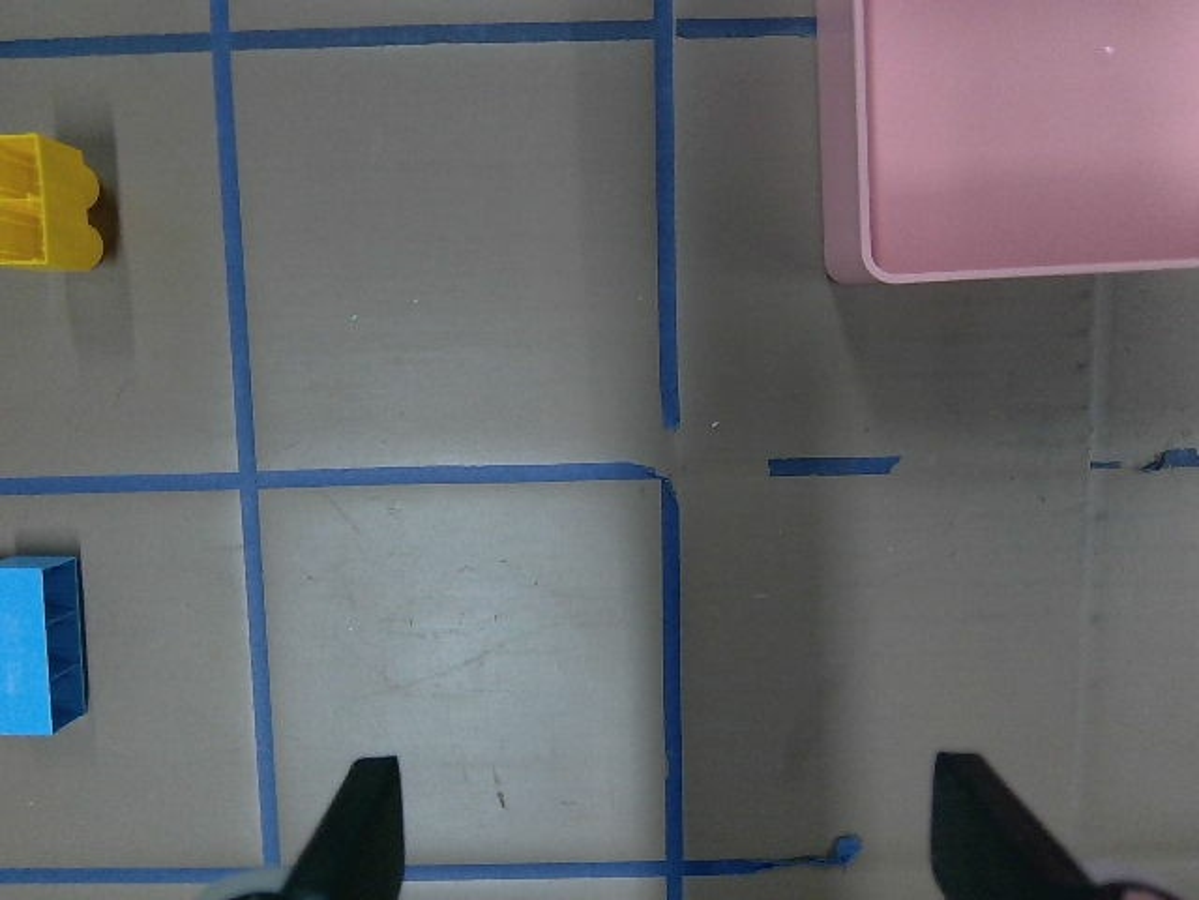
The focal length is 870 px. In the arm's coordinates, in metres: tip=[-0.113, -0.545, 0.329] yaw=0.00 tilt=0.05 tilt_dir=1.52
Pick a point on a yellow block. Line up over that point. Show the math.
Yellow block: at (47, 182)
Where the gripper would land: (629, 519)
Offset right in the image ≈ -0.286 m
Offset up in the image ≈ 0.180 m
Image right, in the arm's axes = (cos(yaw), sin(yaw)) = (cos(0.00), sin(0.00)) = (1.000, 0.000)
Image up, in the arm's axes = (-sin(yaw), cos(yaw)) = (0.000, 1.000)
Move = offset right × image right + offset up × image up = -0.286 × (1.000, 0.000) + 0.180 × (0.000, 1.000) = (-0.286, 0.180) m
New position = tip + move = (-0.113, -0.545) + (-0.286, 0.180) = (-0.399, -0.365) m
Distance to move = √((-0.286)² + 0.180²) = 0.338 m
Lined up to begin with (within 0.02 m)? 0.338 ≥ 0.02, so no
